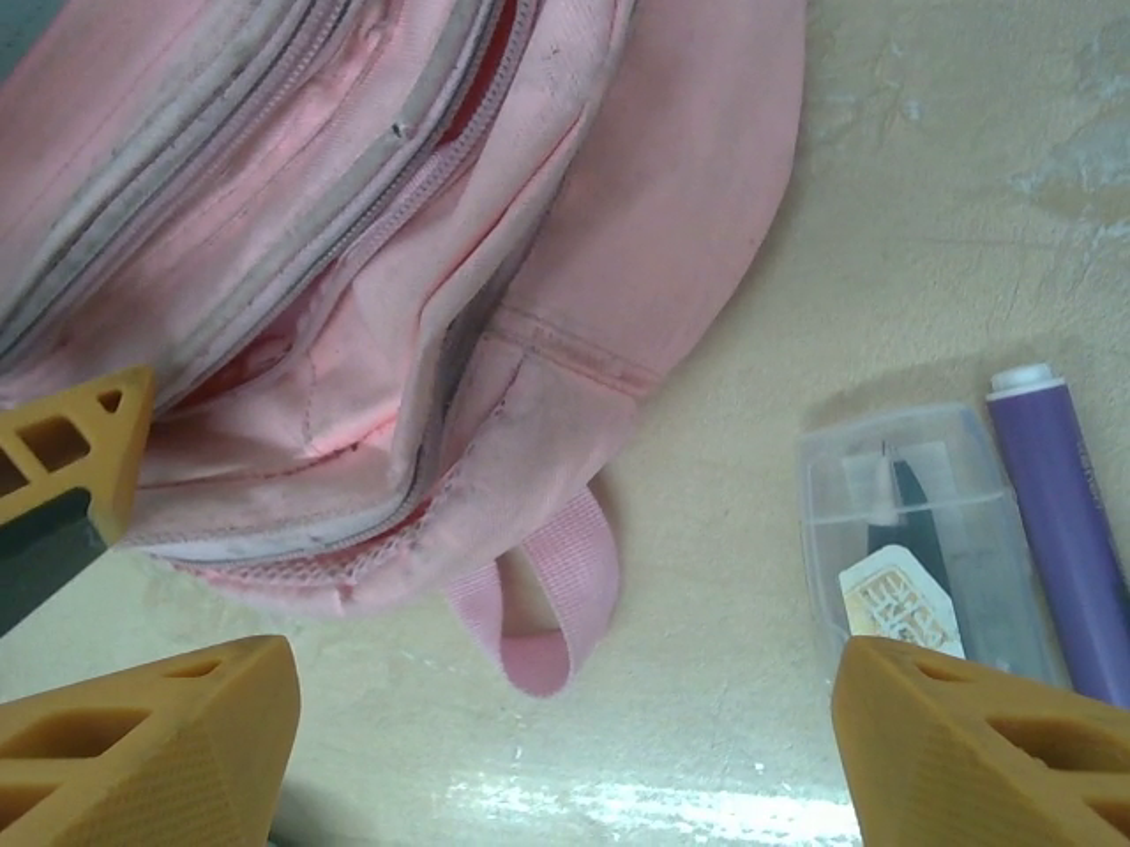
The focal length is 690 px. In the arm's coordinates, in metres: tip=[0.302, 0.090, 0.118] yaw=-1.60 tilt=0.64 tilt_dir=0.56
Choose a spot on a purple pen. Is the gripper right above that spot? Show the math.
Purple pen: pixel (1060, 512)
Spot straight below the gripper: (720, 570)
Error right in the picture ≈ 0.077 m
Error up in the picture ≈ 0.018 m
Picture right, in the arm's axes = (cos(yaw), sin(yaw)) = (cos(-1.60), sin(-1.60)) = (-0.029, -1.000)
Picture up, in the arm's axes = (-sin(yaw), cos(yaw)) = (1.000, -0.029)
Move = error right * picture right + error up * picture up = 0.077 * (-0.029, -1.000) + 0.018 * (1.000, -0.029) = (0.016, -0.078) m
Goal = tip + move = (0.302, 0.090) + (0.016, -0.078) = (0.318, 0.012) m
Length of the move = sqrt(0.016^2 + (-0.078)^2) = 0.080 m
Lined up (within 0.02 m)? 0.080 >= 0.02, so no
